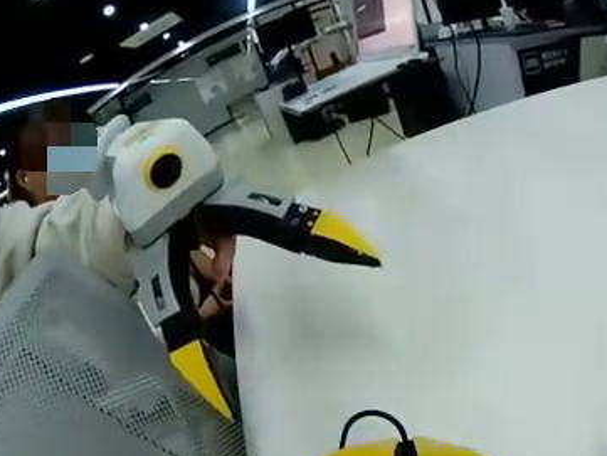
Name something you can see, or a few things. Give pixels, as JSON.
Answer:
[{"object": "ring", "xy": [377, 426]}]

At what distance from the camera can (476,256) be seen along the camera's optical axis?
0.261m

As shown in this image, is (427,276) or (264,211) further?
(427,276)

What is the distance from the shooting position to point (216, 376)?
0.577 ft

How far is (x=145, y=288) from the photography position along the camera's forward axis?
8.34 inches

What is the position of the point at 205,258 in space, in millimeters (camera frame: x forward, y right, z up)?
(273, -78, -22)

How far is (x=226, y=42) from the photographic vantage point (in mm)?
4738

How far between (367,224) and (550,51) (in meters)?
2.082

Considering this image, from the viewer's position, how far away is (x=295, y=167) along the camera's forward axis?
327.3 centimetres

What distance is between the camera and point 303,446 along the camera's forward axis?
19.2 cm

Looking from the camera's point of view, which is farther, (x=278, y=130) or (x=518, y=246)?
(x=278, y=130)

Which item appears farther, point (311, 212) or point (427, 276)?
point (427, 276)

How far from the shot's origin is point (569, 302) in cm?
18.2

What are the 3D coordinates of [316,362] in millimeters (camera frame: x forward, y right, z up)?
(247, 7, -97)

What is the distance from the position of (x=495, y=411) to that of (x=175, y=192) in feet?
0.752

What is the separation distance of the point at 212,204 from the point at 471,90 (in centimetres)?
239.8

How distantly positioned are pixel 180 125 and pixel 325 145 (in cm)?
337.5

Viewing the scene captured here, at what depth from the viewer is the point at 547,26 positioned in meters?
1.570
